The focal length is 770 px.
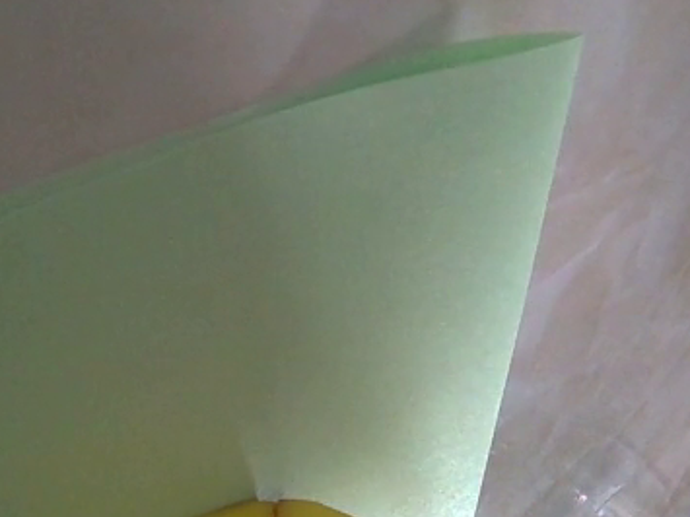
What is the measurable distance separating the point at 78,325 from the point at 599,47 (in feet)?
0.248

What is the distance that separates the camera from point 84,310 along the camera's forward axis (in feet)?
0.196

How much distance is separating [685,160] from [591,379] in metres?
0.045

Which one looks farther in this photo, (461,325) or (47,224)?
(461,325)

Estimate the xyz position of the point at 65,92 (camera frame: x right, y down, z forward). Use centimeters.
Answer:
(-1.9, -1.2, 5.1)

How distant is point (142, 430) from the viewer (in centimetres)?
7.0

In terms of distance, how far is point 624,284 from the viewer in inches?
5.73

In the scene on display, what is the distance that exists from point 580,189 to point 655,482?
0.506ft

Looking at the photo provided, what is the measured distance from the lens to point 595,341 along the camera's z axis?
0.147 m

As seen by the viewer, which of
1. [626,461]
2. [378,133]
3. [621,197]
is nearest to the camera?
[378,133]

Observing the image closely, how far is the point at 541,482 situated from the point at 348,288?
0.097 m

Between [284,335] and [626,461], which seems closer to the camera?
[284,335]

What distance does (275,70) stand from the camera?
0.064 m

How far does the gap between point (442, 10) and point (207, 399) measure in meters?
0.045

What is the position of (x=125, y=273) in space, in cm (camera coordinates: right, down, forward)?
(-1.8, 0.1, 6.1)

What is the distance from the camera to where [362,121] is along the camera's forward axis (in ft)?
0.242

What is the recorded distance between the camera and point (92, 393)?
0.210 ft

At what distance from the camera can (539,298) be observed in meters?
0.122

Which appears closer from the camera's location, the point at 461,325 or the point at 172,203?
the point at 172,203

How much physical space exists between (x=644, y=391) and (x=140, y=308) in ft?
0.498

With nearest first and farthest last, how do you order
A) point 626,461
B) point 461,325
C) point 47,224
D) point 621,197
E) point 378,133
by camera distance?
point 47,224, point 378,133, point 461,325, point 621,197, point 626,461

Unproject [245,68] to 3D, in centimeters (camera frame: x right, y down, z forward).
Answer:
(-0.8, -1.5, 6.2)

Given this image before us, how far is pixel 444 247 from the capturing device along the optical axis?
9.3cm
